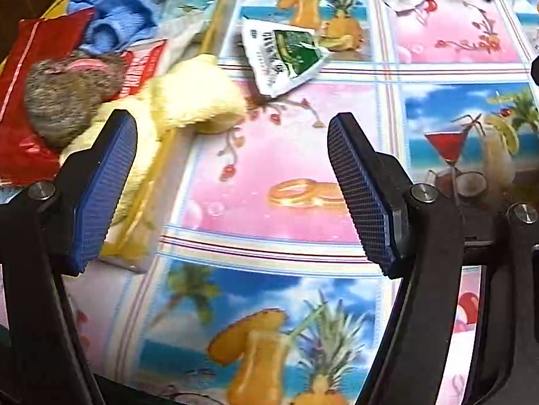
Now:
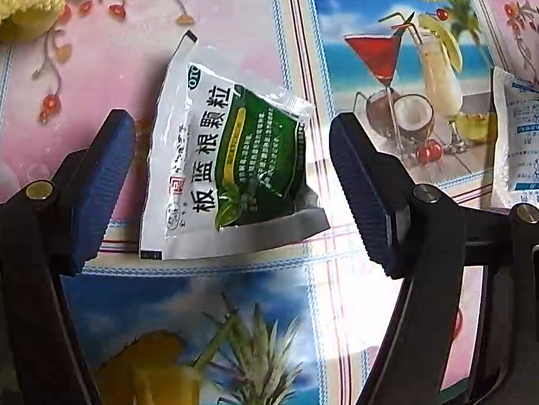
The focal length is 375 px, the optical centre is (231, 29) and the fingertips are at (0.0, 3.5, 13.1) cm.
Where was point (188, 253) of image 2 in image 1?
[302, 262]
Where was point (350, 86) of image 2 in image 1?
[425, 166]
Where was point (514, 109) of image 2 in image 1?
out of view
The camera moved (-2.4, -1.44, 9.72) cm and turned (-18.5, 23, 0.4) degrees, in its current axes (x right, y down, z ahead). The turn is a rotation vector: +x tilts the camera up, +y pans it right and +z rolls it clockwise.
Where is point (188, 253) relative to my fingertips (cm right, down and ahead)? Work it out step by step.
Match in image 1: (302, 262)
Lens distortion: too large to triangulate
Estimated depth ~ 11.2 cm
Right of the camera ~ -1.5 cm
Down from the camera ~ 7.7 cm
From the fingertips = (right, down, depth) - fingertips = (-1.5, 7.7, 11.2) - (0.0, 3.5, 13.1) = (-1.5, 4.2, -1.9) cm
Would the fingertips close on that exact spot? no
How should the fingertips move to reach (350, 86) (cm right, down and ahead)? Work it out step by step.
Match in image 1: (425, 166)
Lens distortion: too large to triangulate
Estimated depth ~ 16.7 cm
Right of the camera ~ 5.6 cm
Down from the camera ~ 2.7 cm
From the fingertips = (right, down, depth) - fingertips = (5.6, 2.7, 16.7) - (0.0, 3.5, 13.1) = (5.6, -0.8, 3.6) cm
Would the fingertips close on that exact spot? no
